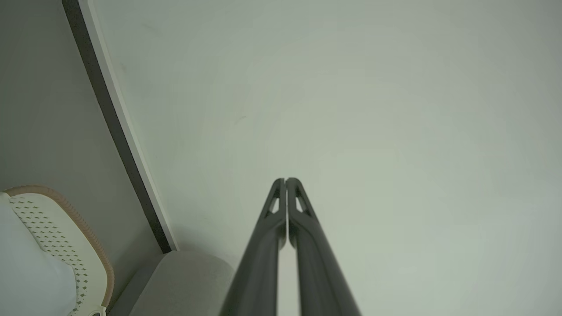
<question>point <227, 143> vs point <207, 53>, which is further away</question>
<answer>point <227, 143></answer>
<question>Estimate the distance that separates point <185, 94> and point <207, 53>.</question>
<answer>Looks like 11.6 centimeters.</answer>
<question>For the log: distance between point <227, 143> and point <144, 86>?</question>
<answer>My estimate is 24.9 centimeters.</answer>
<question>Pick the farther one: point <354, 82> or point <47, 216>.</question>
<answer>Point <354, 82>, by depth.</answer>
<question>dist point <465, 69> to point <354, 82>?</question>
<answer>Somewhere around 25.8 centimeters.</answer>
